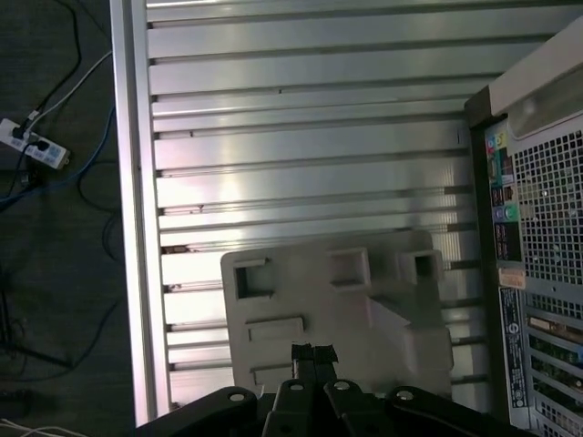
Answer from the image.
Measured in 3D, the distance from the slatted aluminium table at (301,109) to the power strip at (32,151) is 116.3 cm.
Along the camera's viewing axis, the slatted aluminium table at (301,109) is 37.9 cm out.
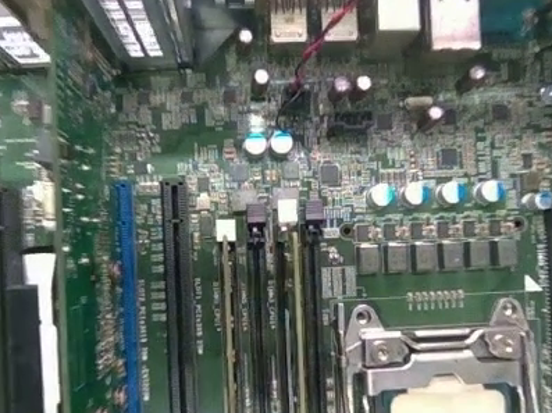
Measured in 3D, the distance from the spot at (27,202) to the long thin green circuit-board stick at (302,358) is 11.5 cm.
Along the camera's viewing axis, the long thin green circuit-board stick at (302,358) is 19.6 cm out.
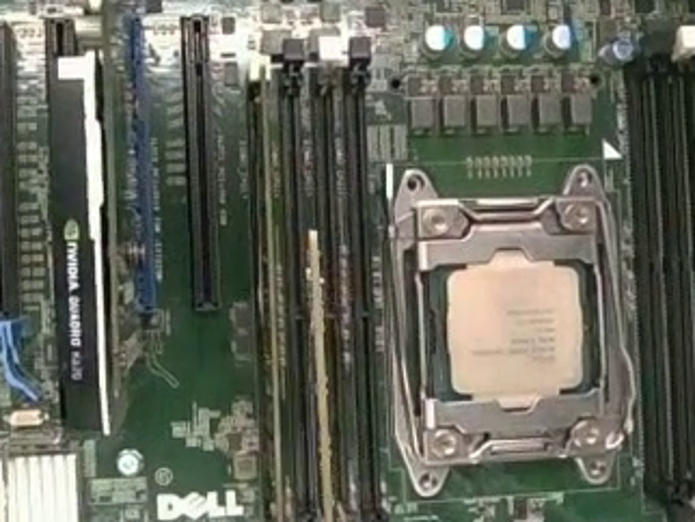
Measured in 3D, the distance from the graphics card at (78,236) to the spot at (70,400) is 3.8 cm.
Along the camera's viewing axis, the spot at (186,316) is 26.2 cm out.
